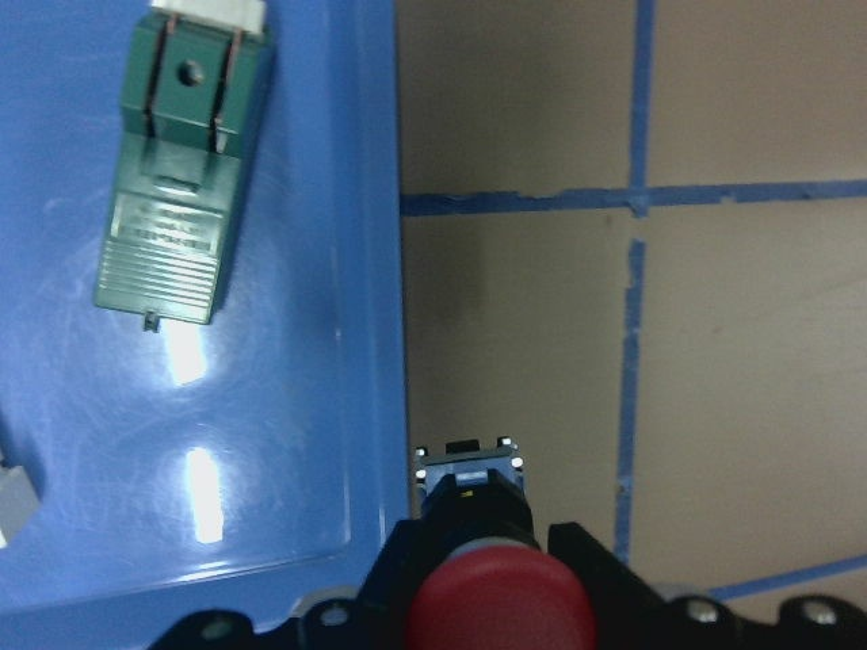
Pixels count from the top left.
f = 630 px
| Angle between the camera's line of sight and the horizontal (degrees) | 73 deg |
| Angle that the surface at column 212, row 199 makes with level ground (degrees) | 4 deg |
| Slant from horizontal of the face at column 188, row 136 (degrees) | 60 deg |
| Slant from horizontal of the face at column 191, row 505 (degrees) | 2 deg |
